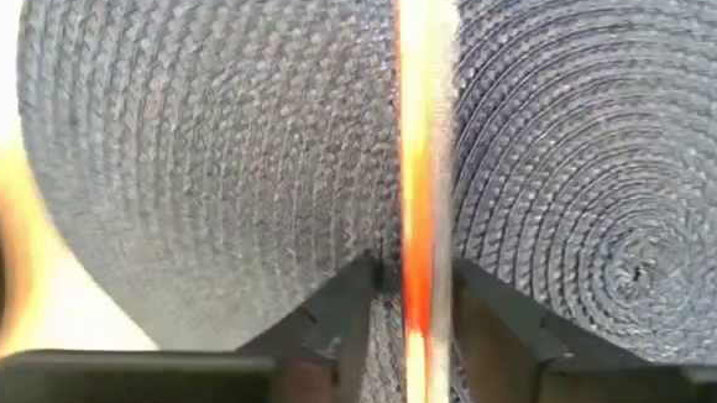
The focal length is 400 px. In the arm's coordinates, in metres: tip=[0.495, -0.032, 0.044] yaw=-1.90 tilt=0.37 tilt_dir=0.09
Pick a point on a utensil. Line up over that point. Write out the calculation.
Utensil: pixel (417, 204)
Going straight down, the gripper lands at: (401, 277)
Offset right in the picture ~ 0.004 m
Offset up in the picture ~ 0.019 m
Picture right, in the arm's axes = (cos(yaw), sin(yaw)) = (cos(-1.90), sin(-1.90)) = (-0.323, -0.946)
Picture up, in the arm's axes = (-sin(yaw), cos(yaw)) = (0.946, -0.323)
Move = offset right * picture right + offset up * picture up = 0.004 * (-0.323, -0.946) + 0.019 * (0.946, -0.323) = (0.017, -0.010) m
Goal = tip + move = (0.495, -0.032) + (0.017, -0.010) = (0.512, -0.042) m
Distance to move = sqrt(0.017**2 + (-0.010)**2) = 0.01972 m
Lined up already (within 0.02 m)? 0.01972 < 0.02, so yes
